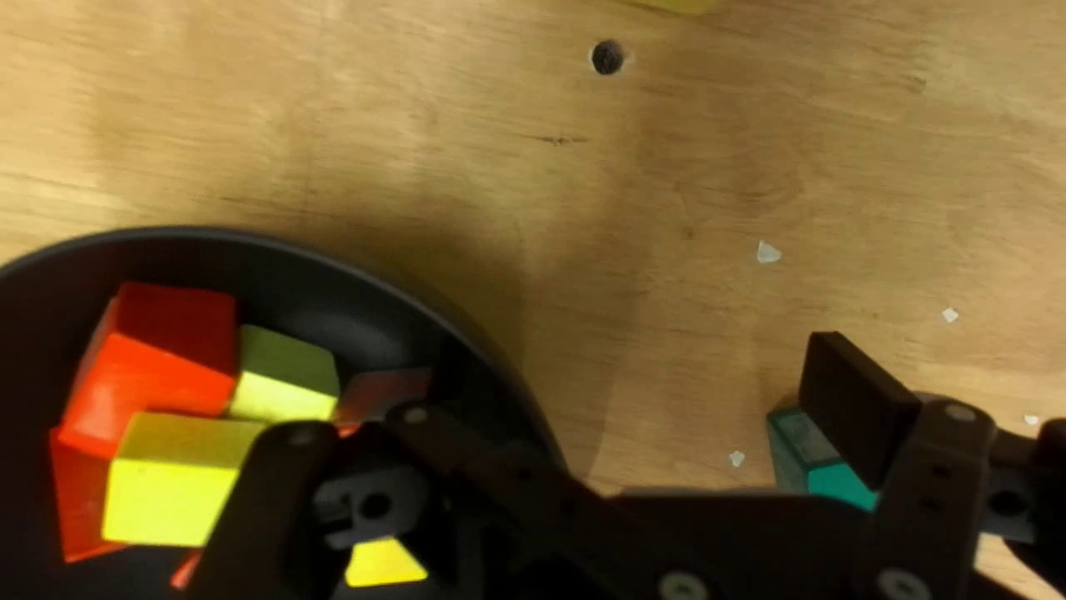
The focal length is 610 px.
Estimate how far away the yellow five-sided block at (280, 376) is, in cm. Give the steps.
Real span ≈ 2.7 cm
Edges: (241, 371), (339, 384)
Apparent span = √((339 − 241)² + (384 − 371)²) = 99 px
Distance from the camera = focal length × real span ÷ apparent span = 610 × 2.7 ÷ 99 = 16.6 cm
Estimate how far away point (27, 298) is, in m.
0.14
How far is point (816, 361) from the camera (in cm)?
15.4
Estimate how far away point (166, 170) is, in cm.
18.4
